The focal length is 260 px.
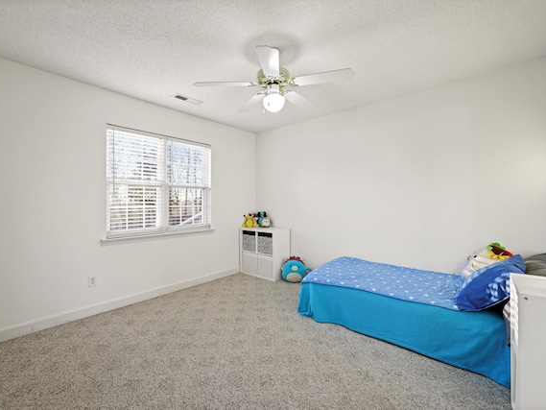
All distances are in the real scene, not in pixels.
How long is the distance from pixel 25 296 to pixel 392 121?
4447mm

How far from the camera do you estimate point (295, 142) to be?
14.2 feet

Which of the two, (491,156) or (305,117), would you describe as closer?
(491,156)

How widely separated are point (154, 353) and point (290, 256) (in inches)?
102

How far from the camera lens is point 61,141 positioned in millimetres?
2594

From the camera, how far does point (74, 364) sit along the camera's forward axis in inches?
75.9

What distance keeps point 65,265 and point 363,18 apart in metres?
3.52

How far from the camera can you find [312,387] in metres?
1.74

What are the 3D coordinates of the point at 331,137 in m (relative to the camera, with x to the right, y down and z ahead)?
(0.88, -1.02, 3.92)

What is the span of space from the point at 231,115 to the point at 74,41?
2053 millimetres

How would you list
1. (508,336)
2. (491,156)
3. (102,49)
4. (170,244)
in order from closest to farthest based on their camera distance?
1. (508,336)
2. (102,49)
3. (491,156)
4. (170,244)

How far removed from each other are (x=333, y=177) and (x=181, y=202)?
7.51ft

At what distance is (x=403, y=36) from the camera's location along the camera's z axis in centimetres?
208

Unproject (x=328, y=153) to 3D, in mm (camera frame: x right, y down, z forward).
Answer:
(842, -791, 3950)

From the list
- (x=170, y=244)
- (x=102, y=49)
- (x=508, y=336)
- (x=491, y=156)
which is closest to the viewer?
(x=508, y=336)

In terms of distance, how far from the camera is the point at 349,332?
97.8 inches

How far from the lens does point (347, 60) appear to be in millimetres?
2427

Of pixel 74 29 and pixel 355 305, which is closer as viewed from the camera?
pixel 74 29

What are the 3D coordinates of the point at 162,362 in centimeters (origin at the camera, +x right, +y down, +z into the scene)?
(-86, 123, 198)

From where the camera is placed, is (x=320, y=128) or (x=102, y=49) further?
(x=320, y=128)

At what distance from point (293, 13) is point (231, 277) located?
11.7 feet

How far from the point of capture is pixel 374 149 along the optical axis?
11.5 feet

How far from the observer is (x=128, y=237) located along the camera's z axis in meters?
3.09
